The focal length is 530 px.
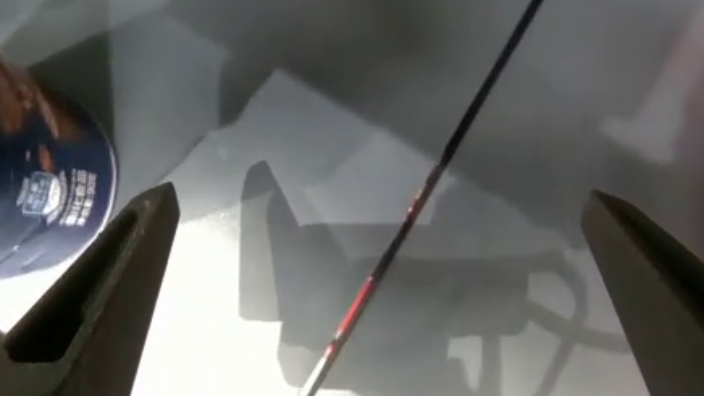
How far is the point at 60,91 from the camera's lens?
0.568ft

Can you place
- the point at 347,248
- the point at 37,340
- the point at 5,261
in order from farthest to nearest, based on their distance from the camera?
the point at 347,248 > the point at 5,261 > the point at 37,340

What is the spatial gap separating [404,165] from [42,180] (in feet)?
0.370

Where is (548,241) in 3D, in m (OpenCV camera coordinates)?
(0.070, 0.016, 0.187)

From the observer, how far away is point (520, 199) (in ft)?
0.620

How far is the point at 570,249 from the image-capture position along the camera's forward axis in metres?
0.187

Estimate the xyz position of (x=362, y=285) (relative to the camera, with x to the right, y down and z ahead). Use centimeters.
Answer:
(0.4, 3.1, 18.3)

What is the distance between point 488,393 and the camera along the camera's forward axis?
0.179 m

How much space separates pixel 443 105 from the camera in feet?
0.632

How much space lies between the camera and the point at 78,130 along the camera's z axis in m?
0.159

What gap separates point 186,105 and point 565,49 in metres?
0.140

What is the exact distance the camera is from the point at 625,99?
0.195 metres

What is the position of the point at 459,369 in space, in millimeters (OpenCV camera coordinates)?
(37, 59, 180)

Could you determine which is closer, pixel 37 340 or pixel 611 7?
pixel 37 340

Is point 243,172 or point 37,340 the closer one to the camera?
point 37,340

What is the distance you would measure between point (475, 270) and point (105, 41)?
15.6 centimetres

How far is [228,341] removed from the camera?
180 millimetres

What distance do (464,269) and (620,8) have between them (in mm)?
115

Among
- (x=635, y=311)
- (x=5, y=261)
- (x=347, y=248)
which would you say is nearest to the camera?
(x=635, y=311)

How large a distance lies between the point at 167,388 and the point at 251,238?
2.33 inches

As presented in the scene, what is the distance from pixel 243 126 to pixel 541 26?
0.116m

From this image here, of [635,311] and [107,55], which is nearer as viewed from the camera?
[635,311]

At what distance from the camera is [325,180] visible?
7.39 inches
